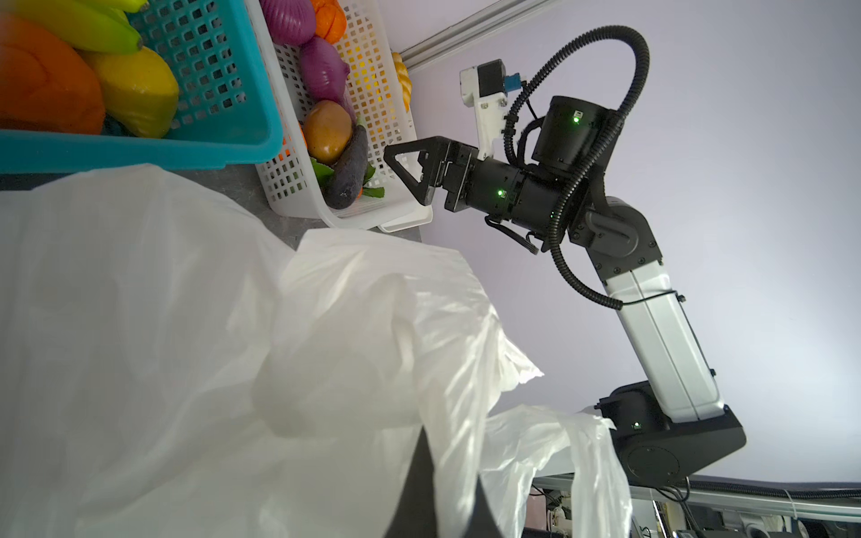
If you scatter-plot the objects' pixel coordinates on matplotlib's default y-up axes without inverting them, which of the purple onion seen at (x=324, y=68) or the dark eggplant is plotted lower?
the purple onion
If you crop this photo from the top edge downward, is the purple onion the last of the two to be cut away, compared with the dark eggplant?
no
